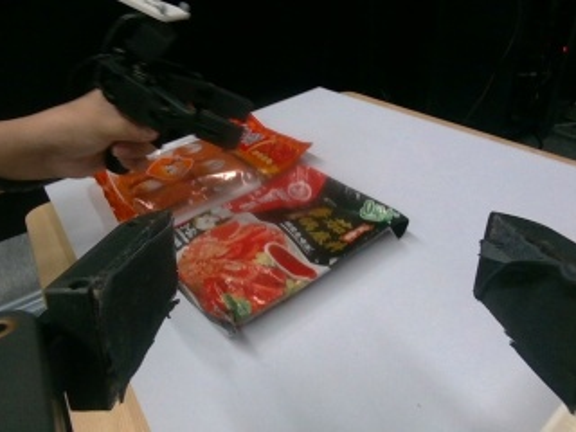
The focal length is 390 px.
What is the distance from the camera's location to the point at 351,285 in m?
0.34

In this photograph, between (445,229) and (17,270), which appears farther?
(17,270)

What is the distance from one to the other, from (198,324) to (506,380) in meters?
0.23

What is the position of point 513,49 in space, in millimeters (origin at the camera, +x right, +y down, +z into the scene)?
(819, -604, 1409)

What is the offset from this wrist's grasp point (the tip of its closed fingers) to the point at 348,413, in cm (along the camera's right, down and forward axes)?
(3.0, 12.0, 13.7)

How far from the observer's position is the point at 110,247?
7.7 cm

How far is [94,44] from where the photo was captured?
3.597ft

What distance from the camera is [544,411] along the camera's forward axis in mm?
237

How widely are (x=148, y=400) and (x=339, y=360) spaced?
13.6 centimetres

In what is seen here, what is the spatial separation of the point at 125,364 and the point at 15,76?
122.7 centimetres

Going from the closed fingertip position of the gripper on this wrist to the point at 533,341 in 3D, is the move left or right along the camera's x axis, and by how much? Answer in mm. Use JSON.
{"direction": "right", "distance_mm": 41}

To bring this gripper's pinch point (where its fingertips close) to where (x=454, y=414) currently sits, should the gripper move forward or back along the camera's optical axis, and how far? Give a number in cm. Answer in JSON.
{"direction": "forward", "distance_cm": 12.9}

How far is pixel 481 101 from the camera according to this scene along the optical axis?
1.53 meters

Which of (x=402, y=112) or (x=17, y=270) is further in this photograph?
(x=17, y=270)

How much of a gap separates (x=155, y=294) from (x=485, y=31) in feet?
5.36

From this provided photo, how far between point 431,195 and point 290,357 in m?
0.25

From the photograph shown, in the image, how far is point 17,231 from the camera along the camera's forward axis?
4.390ft

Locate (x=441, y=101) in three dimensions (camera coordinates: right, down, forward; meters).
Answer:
(0.628, -0.467, 1.593)

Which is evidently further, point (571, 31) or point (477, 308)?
point (571, 31)

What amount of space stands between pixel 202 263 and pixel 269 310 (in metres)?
0.07

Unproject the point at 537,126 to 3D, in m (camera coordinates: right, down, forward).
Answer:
(1.070, -0.383, 1.671)

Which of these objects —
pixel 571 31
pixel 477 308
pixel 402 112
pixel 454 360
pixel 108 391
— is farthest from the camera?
pixel 571 31

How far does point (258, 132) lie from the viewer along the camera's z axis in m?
0.59

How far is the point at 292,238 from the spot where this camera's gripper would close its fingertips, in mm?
239

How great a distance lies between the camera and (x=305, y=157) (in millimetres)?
533

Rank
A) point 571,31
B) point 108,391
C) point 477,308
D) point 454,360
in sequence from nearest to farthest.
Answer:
1. point 108,391
2. point 454,360
3. point 477,308
4. point 571,31

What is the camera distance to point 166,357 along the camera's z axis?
29.8cm
